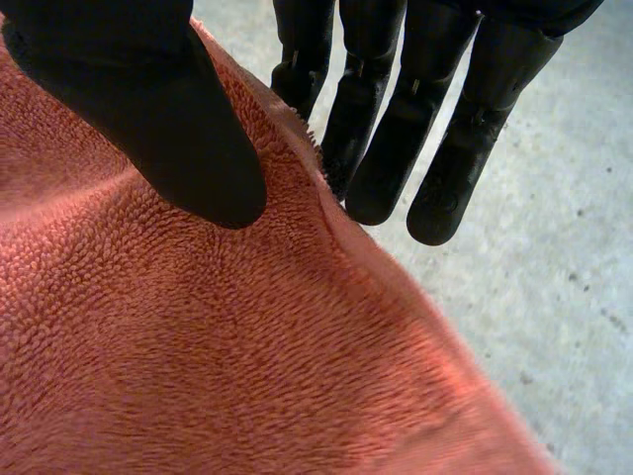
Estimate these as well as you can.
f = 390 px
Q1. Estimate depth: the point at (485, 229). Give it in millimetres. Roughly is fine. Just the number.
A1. 614

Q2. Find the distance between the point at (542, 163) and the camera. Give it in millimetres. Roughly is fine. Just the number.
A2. 693

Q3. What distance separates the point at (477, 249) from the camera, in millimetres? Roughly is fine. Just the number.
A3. 594

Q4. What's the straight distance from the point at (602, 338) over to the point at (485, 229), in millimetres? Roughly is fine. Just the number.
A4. 216

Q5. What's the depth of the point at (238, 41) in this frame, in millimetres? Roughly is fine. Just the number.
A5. 813

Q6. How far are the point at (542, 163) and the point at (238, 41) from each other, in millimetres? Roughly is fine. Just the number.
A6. 643

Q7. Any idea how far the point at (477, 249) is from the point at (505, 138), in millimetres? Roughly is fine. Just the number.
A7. 260

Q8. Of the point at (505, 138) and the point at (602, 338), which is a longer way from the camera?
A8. point at (505, 138)

